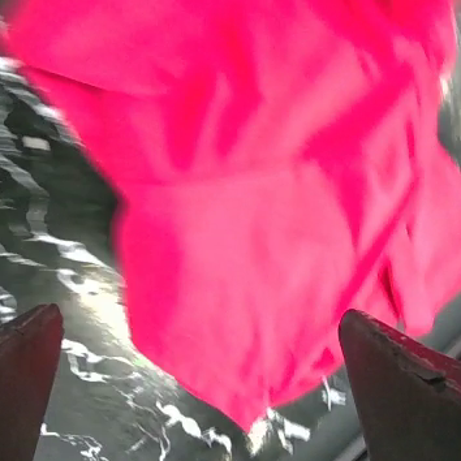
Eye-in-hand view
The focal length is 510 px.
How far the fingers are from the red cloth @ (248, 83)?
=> ~18.0cm
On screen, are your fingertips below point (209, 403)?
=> no
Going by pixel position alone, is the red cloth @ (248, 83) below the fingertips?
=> no
